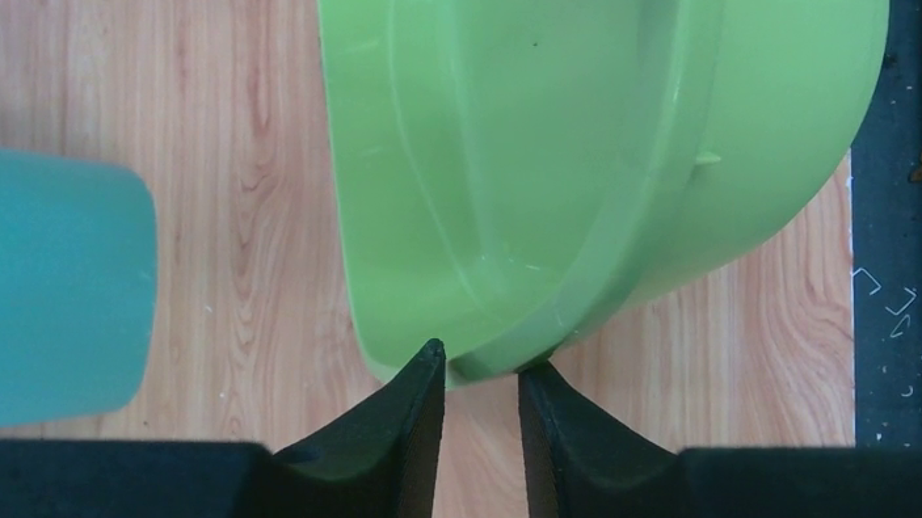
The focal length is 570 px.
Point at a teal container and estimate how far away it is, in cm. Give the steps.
Location: (33, 222)
Endpoints: (36, 155), (36, 420)
Size in the image = 420 - 155 = 265 px
True size ≈ 18.4 cm
Distance = focal length × true size / size in the image = 570 × 18.4 / 265 = 39.6 cm
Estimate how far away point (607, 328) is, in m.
0.305
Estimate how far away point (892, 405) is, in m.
0.259
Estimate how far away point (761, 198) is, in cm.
10.5
